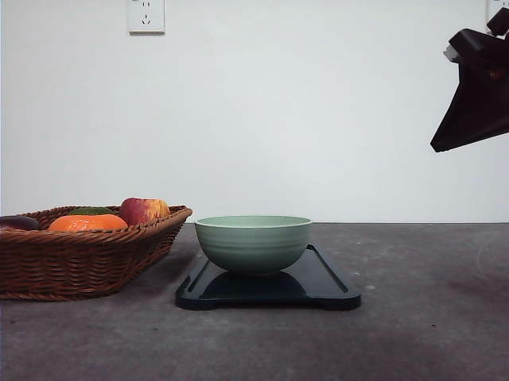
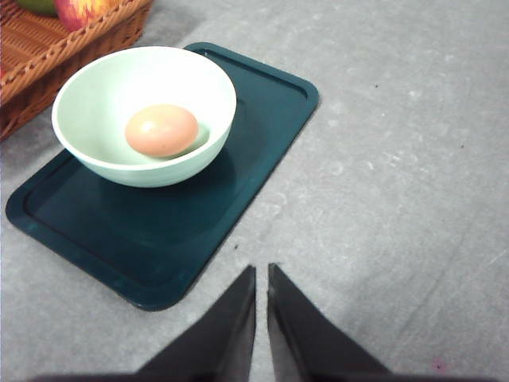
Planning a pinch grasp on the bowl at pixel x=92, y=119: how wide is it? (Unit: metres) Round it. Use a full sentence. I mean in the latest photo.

Measured across, the bowl at pixel x=92, y=119 comes to 0.13 m.

